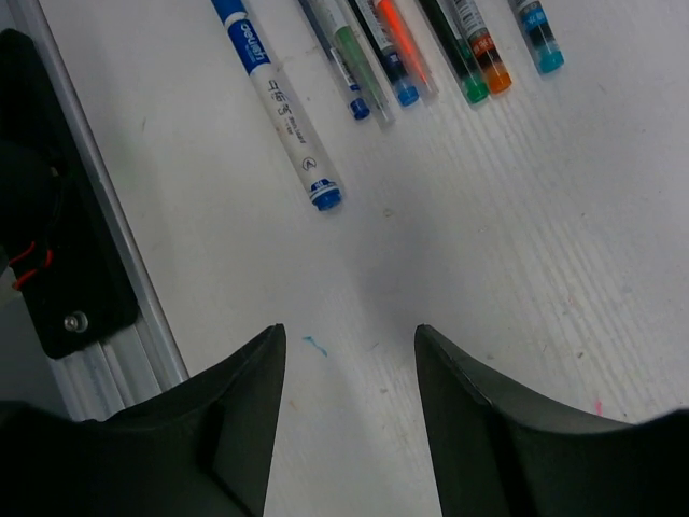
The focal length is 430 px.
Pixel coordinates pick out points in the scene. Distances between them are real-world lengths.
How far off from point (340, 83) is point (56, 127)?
0.585ft

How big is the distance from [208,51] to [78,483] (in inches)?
9.73

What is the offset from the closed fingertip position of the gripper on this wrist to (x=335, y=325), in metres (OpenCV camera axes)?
(-0.008, 0.014, 0.075)

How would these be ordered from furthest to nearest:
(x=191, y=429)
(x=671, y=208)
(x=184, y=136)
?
(x=184, y=136) > (x=671, y=208) > (x=191, y=429)

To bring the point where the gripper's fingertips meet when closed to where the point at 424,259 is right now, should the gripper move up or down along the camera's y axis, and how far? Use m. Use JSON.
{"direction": "up", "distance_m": 0.021}

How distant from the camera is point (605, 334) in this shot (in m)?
0.19

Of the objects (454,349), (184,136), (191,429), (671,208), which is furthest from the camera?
(184,136)

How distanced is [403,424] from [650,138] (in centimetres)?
17.6

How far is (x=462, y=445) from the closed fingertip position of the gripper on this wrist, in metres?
0.07

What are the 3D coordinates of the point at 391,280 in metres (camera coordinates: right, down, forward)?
(0.019, 0.008, 0.216)

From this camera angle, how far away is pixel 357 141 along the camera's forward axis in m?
0.22

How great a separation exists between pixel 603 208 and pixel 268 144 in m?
0.17

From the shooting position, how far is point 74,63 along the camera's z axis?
0.861ft

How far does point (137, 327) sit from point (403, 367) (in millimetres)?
162

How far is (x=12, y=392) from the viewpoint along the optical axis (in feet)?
0.95

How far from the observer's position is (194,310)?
247 millimetres

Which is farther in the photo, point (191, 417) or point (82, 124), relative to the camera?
point (82, 124)

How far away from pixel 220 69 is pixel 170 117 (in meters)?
0.04

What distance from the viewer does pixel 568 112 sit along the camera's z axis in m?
0.19

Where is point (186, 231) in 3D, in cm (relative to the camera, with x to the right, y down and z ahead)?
(-9.7, -2.0, 24.6)

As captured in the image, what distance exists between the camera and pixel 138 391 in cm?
25.6

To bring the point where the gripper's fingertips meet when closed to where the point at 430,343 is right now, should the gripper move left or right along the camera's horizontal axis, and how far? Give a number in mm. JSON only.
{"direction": "right", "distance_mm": 23}

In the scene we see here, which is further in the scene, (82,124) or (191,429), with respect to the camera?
(82,124)

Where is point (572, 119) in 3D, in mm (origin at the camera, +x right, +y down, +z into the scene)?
(100, -66, 191)

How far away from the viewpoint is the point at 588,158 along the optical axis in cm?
19.0

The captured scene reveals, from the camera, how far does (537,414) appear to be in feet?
0.24
